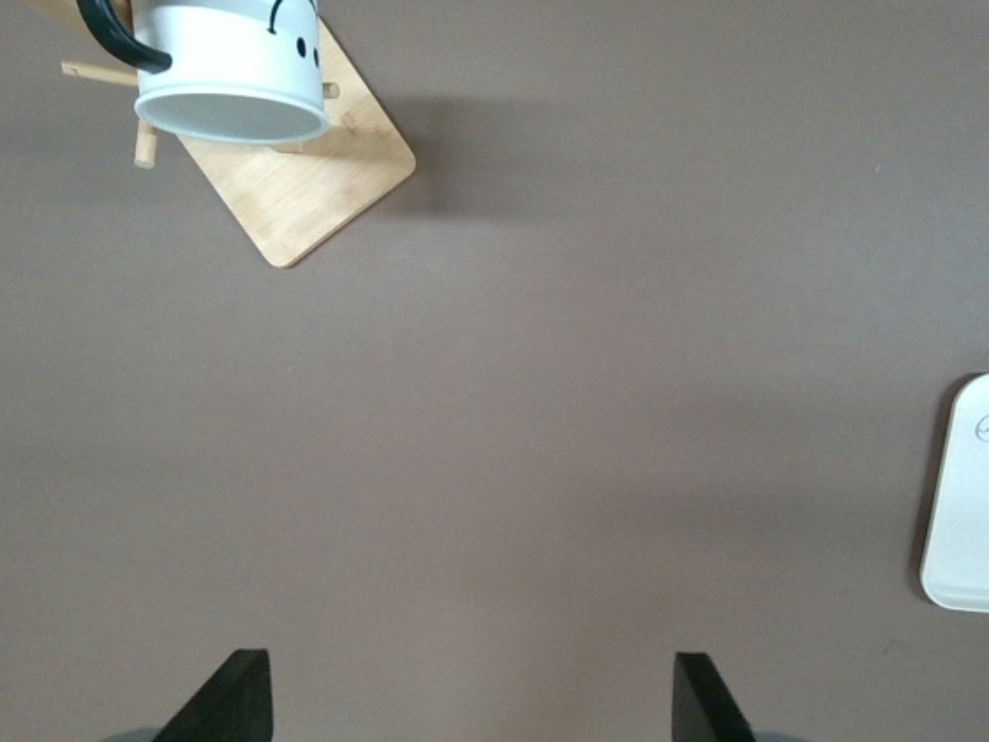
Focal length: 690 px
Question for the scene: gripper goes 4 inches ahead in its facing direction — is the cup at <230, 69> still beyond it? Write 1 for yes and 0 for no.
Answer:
1
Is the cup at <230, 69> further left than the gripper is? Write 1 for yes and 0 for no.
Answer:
1
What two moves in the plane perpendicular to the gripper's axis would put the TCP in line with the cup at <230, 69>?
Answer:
left: 4.8 inches and up: 8.5 inches
